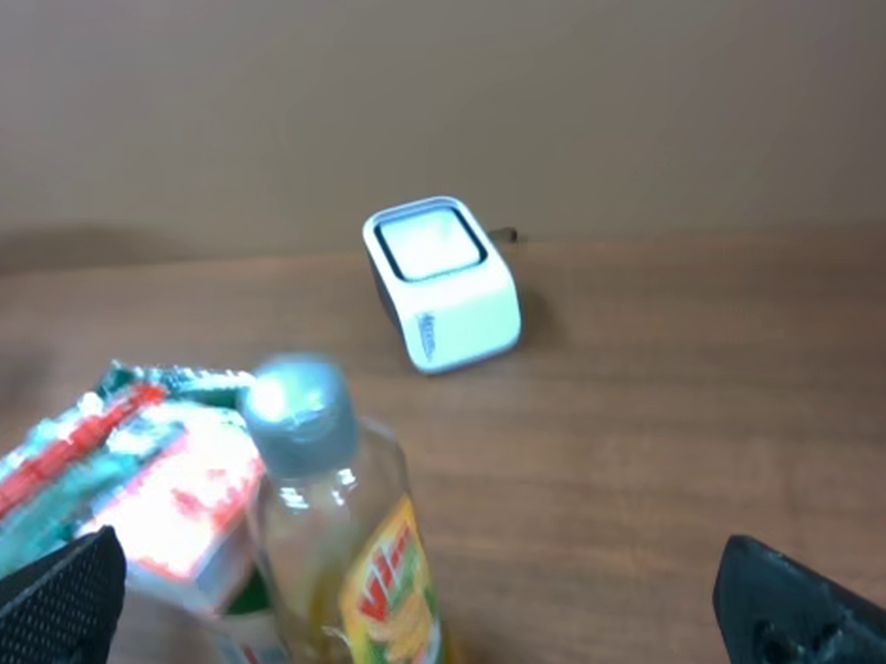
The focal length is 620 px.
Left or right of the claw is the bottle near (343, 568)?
Left.
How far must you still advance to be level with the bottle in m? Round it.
About 0.07 meters.
